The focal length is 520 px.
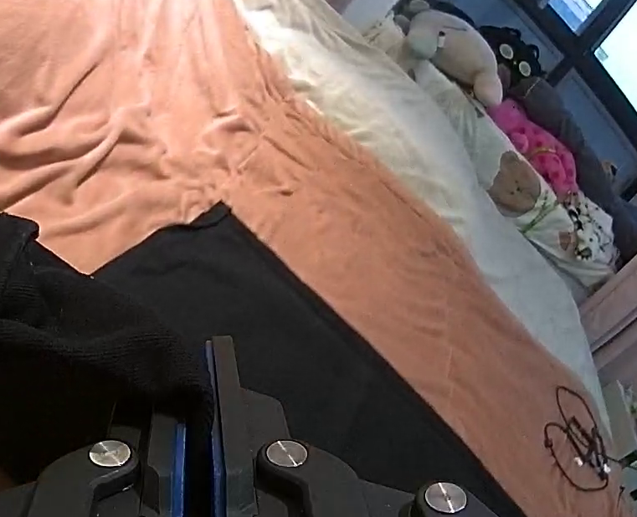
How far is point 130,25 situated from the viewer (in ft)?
1.554

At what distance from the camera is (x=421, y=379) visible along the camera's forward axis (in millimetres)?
560

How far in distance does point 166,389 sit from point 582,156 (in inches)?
70.78

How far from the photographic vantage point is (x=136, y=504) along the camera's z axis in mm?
67

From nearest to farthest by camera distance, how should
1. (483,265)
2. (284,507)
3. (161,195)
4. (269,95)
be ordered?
(284,507) < (161,195) < (269,95) < (483,265)

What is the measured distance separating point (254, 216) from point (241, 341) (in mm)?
168

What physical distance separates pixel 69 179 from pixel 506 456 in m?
0.589

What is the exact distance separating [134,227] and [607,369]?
66.86 inches

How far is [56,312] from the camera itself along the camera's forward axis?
9.4cm

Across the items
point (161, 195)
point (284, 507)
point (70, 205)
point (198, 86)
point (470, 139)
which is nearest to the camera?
point (284, 507)

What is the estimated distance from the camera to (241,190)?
541 mm

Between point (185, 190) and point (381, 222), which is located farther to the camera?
point (381, 222)

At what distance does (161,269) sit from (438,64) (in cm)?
122.4

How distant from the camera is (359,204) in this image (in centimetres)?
73.8

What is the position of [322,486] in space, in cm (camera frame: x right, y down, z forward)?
(0.2, 3.3, 7.1)

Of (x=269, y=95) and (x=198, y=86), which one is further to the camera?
(x=269, y=95)

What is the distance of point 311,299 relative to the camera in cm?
49.6

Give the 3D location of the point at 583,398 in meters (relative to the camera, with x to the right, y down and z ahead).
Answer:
(0.568, 0.293, 0.951)

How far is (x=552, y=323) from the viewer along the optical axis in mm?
1131

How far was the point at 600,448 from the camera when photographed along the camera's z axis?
2.845ft

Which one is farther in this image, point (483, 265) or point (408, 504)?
point (483, 265)

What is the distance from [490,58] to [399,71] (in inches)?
16.08

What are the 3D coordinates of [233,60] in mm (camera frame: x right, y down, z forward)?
(-106, -265, 646)
